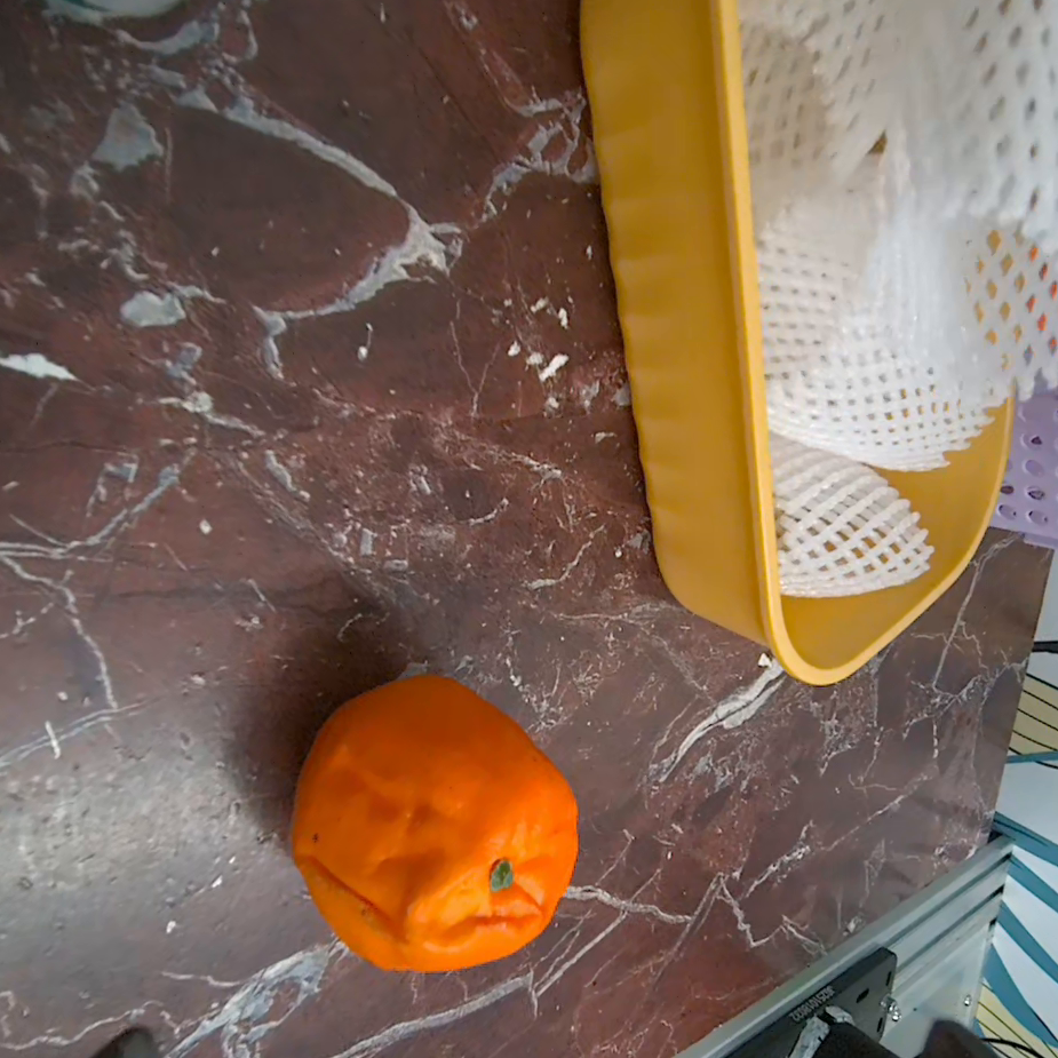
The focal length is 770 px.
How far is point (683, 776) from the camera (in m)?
0.345
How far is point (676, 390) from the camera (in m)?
0.240
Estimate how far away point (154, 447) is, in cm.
18.2
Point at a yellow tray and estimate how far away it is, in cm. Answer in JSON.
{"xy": [658, 25], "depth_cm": 19.3}
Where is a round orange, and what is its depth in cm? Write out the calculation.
Location: (437, 811)
Edge pixels: (330, 719), (527, 943)
Size in pixels = √((527 - 330)² + (943 - 719)²) = 298 px
Actual size ≈ 7.6 cm
Depth = focal length · actual size / size in pixels = 770 · 7.6 / 298 = 19.6 cm
